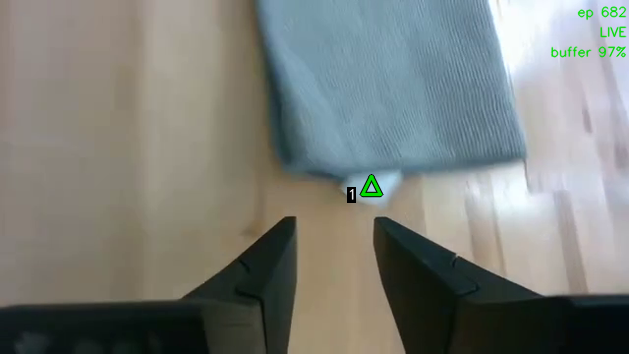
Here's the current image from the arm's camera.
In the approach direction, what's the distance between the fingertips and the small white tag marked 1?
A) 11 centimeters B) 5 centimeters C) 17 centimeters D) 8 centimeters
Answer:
B
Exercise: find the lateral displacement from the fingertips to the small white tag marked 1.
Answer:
Right: 2 centimeters.
